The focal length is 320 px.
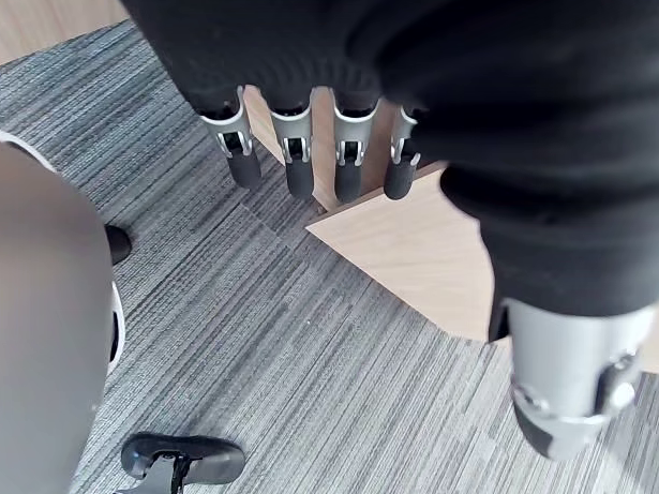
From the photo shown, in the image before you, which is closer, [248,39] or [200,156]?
[248,39]

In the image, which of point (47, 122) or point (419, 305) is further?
point (419, 305)

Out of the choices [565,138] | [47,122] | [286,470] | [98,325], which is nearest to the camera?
[565,138]

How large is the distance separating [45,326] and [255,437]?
1.805 ft

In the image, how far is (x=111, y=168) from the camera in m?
0.530

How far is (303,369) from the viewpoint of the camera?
2.061 ft

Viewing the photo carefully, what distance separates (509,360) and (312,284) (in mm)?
616

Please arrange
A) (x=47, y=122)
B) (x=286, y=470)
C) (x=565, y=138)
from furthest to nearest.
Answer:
(x=286, y=470)
(x=47, y=122)
(x=565, y=138)

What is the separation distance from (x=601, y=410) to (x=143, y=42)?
73.3 cm

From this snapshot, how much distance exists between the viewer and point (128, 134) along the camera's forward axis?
54.4 centimetres

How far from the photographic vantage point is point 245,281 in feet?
1.966

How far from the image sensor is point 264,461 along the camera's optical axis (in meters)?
0.581

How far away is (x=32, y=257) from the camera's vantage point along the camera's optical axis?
12.4 centimetres

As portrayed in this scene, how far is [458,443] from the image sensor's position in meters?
0.772

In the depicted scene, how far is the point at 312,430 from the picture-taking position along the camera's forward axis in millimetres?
624

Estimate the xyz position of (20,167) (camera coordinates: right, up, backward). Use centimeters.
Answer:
(-12.2, 3.1, -13.2)

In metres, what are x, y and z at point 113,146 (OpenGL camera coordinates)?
(-0.344, 0.160, -0.533)

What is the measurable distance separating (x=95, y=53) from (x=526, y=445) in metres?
1.289

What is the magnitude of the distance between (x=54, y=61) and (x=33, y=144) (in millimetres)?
134

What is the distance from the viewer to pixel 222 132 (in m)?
0.123

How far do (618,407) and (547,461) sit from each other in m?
1.159

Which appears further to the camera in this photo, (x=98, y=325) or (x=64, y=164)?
(x=64, y=164)

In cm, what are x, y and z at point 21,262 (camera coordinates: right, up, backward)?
(-11.1, -0.6, -12.0)
